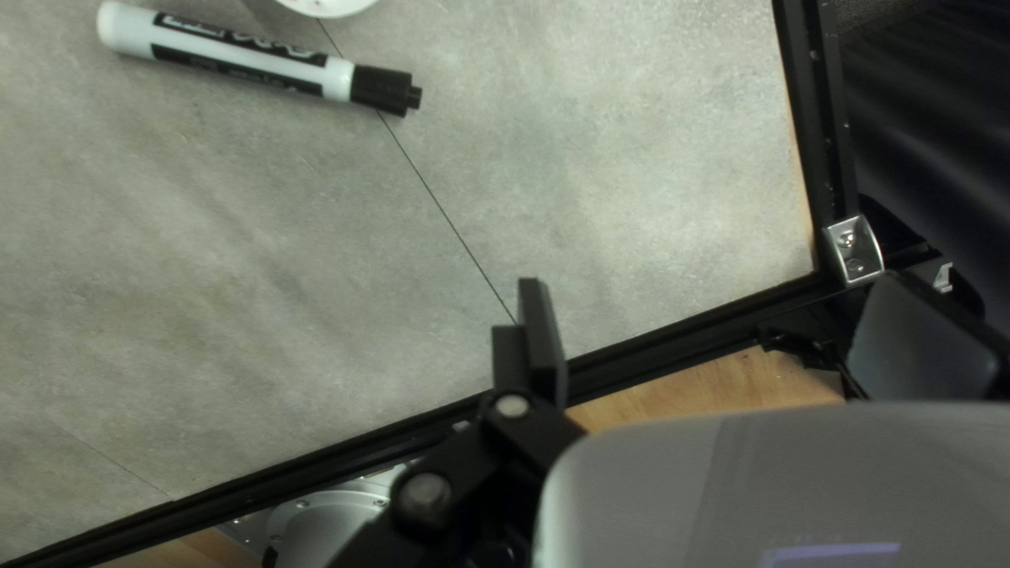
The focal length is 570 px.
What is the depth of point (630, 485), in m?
0.073
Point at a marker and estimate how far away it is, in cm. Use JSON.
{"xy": [242, 56], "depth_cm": 20.7}
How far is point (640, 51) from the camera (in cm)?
23.0
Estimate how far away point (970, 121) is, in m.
0.320
